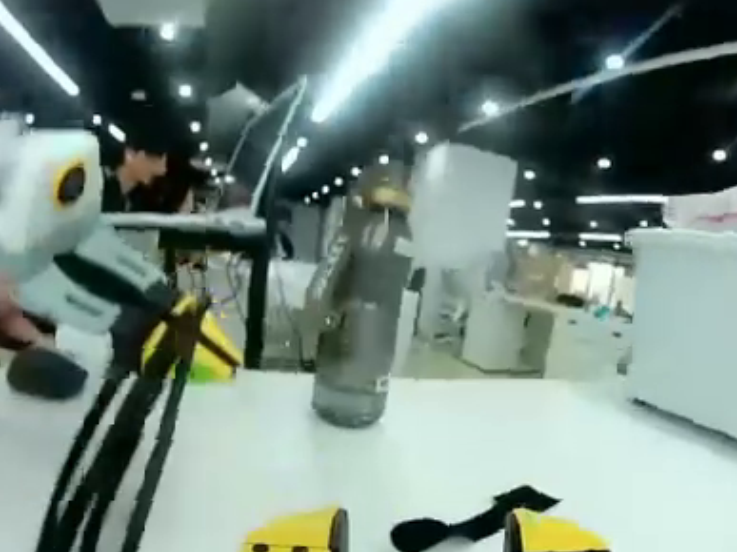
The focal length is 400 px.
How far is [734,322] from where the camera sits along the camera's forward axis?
0.356 m

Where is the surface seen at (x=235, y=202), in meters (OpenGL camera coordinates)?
(-0.234, 0.130, -0.671)

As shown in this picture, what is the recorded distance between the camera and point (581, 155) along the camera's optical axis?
445.0cm

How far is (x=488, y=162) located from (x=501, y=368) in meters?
2.779

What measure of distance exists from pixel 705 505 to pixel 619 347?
2376 mm

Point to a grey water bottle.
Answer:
(360,318)

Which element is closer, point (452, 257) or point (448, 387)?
point (448, 387)

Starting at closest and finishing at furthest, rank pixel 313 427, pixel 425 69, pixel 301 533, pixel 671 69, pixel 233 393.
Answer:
pixel 301 533 → pixel 313 427 → pixel 233 393 → pixel 671 69 → pixel 425 69

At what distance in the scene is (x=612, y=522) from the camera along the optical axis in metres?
0.202

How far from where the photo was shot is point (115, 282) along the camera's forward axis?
0.200 m

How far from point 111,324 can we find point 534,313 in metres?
3.683

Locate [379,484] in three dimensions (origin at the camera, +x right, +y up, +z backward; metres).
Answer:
(0.004, -0.144, -0.253)

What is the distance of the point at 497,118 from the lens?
14.244 feet

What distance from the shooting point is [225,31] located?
2.575 feet

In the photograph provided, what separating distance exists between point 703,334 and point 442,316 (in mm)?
4277

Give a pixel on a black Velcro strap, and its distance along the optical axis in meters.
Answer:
(477,522), 0.209 meters

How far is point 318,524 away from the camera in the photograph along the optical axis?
0.294ft

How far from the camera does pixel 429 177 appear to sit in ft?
16.286

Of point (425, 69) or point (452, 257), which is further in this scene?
point (452, 257)
